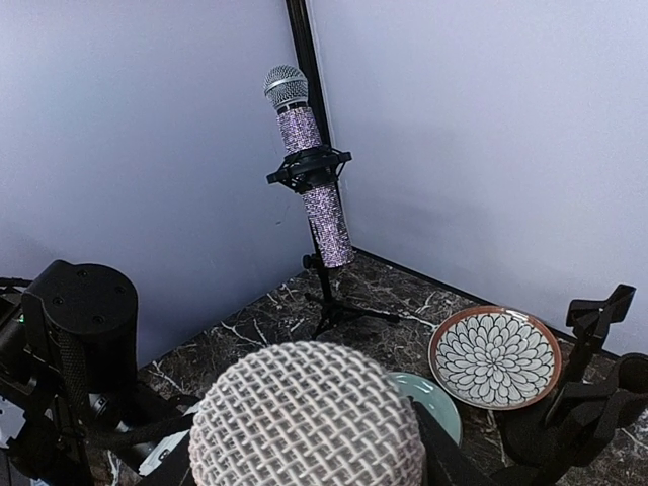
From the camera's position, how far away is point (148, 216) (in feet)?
1.91

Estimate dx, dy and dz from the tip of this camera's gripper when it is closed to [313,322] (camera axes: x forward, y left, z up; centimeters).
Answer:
(53.8, 0.3, -9.3)

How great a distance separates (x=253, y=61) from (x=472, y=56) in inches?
16.42

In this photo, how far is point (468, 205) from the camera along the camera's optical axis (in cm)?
56.1

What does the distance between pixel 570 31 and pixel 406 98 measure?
30.9cm

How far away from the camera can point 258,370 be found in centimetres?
6.6

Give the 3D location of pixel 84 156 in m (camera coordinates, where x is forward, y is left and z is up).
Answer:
(0.481, 0.385, 0.146)

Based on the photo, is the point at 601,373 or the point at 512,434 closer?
the point at 512,434

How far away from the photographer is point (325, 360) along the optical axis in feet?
0.22

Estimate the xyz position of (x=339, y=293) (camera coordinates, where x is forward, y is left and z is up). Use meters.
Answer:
(0.696, -0.051, -0.100)

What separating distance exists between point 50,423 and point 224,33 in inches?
28.20

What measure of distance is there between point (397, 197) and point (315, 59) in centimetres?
34.7

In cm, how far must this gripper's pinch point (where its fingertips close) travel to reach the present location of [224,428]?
4.4

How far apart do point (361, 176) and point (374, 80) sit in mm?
218

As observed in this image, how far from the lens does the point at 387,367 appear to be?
0.51m

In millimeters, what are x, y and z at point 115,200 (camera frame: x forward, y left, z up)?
(537, 347, 75)

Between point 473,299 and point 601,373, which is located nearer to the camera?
point 601,373

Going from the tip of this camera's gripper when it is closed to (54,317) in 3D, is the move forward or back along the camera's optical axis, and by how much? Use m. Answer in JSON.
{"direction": "forward", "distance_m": 0.046}

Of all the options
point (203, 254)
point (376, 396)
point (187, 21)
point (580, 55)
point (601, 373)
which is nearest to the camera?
point (376, 396)

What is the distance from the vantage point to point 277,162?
2.402 feet

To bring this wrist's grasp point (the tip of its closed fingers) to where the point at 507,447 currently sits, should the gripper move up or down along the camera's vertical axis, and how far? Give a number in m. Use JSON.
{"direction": "down", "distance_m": 0.204}

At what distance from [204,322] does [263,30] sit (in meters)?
0.63

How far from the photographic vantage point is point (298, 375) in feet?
0.21

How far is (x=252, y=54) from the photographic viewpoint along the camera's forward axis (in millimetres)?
618

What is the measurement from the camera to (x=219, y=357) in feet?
1.92

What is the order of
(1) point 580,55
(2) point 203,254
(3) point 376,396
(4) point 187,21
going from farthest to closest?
(2) point 203,254, (4) point 187,21, (1) point 580,55, (3) point 376,396

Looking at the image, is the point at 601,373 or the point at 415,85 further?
the point at 415,85
